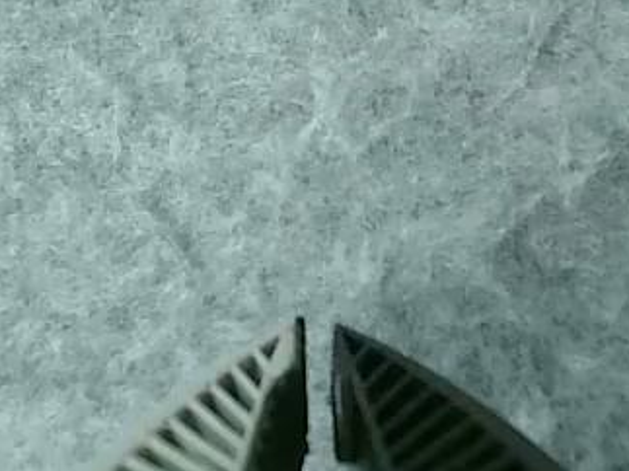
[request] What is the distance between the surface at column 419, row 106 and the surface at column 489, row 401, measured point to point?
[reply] Around 0.062 metres
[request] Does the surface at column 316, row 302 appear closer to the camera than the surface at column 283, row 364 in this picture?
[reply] No
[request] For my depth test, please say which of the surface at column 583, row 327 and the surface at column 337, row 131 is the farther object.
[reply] The surface at column 337, row 131
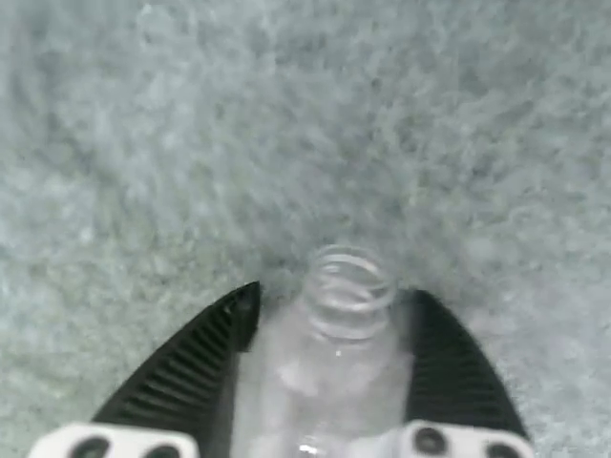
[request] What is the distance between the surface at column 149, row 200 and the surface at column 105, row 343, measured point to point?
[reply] Around 0.051 metres
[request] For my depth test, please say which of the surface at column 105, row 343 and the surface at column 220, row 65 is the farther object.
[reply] The surface at column 105, row 343
